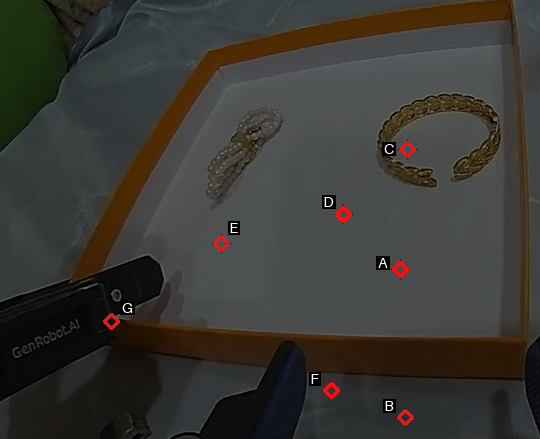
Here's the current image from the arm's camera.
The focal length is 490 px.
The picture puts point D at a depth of 22.0 centimetres.
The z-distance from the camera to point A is 18.8 centimetres.
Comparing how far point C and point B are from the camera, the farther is point C.
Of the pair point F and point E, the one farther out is point E.
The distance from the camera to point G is 15.6 centimetres.
